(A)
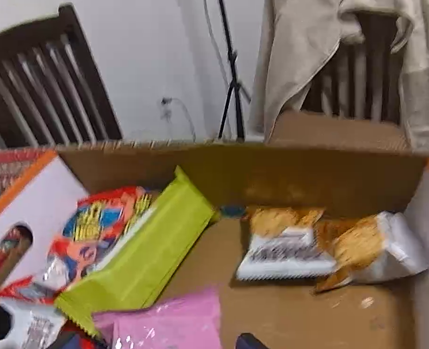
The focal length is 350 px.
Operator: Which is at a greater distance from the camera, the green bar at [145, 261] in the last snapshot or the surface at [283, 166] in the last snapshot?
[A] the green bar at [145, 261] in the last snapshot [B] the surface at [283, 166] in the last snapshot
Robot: [B]
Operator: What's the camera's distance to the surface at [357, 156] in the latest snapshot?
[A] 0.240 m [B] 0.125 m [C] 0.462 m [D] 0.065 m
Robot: [A]
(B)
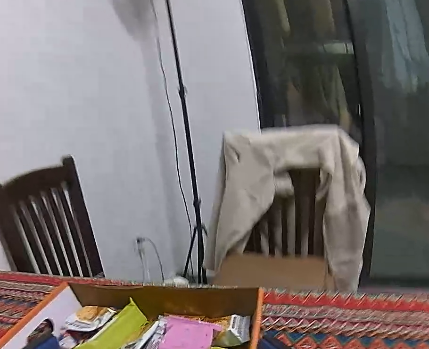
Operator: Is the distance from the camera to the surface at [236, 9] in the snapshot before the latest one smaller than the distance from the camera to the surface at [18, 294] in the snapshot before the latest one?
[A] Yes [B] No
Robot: [B]
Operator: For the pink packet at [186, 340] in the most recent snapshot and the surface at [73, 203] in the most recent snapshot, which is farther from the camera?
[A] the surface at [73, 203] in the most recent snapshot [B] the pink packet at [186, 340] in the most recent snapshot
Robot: [A]
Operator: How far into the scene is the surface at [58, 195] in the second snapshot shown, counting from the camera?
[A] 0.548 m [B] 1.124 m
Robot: [B]
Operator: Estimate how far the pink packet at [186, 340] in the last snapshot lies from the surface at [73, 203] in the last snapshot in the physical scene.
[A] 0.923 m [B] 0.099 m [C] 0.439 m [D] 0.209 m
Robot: [A]
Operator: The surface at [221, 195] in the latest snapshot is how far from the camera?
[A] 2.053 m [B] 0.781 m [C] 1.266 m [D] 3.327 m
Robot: [C]
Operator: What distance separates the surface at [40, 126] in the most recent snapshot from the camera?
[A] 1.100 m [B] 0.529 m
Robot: [A]
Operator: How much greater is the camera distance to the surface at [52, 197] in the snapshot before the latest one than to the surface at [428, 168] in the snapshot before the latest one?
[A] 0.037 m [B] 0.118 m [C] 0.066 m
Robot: [C]
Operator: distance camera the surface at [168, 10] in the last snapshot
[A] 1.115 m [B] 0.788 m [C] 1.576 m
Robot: [C]
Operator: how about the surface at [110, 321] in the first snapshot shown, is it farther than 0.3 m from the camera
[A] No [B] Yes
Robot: [A]
